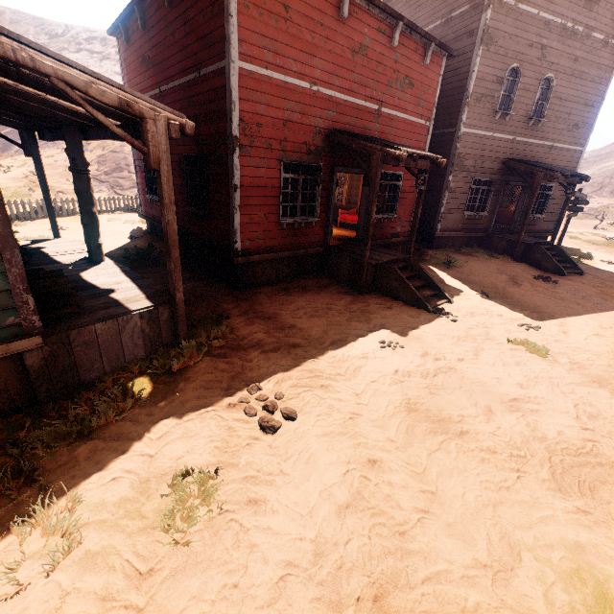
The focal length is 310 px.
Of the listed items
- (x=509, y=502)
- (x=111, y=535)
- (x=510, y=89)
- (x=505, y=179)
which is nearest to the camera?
(x=111, y=535)

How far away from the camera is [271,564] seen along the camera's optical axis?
2617 millimetres

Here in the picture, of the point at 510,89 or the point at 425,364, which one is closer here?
the point at 425,364

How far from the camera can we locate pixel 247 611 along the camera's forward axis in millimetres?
2342

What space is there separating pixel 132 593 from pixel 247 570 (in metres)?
0.88

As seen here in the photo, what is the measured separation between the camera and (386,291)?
28.2 ft

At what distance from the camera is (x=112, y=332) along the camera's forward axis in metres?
4.53

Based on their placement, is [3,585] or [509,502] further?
[509,502]

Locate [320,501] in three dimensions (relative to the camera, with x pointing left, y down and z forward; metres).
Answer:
(-0.14, 1.99, 3.14)

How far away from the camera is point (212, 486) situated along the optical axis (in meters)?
3.12

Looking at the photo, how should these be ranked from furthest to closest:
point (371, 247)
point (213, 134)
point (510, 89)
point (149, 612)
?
1. point (510, 89)
2. point (371, 247)
3. point (213, 134)
4. point (149, 612)

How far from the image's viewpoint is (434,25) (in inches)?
502

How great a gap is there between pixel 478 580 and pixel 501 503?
90 cm

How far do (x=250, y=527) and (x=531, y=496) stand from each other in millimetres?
2985

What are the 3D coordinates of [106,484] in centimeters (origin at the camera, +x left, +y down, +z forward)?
(207, 183, 316)

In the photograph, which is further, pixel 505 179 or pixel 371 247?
pixel 505 179

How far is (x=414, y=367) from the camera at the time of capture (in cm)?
541

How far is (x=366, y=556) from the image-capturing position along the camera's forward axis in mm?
2705

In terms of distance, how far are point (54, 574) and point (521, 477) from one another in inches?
183

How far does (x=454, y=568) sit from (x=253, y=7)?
9.19 m

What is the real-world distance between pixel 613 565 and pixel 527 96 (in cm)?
1592

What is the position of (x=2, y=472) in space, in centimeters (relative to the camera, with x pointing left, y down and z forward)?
(304, 165, 306)

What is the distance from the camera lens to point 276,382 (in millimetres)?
4785
